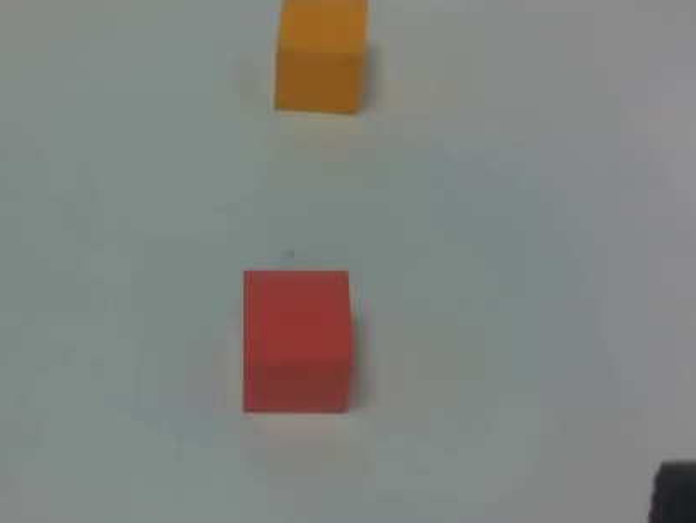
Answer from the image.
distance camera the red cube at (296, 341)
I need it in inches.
approx. 14.6 inches
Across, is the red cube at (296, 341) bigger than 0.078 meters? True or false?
false
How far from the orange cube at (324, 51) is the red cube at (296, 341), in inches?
approx. 6.4 inches
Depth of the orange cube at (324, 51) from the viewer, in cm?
approx. 47.5 centimeters
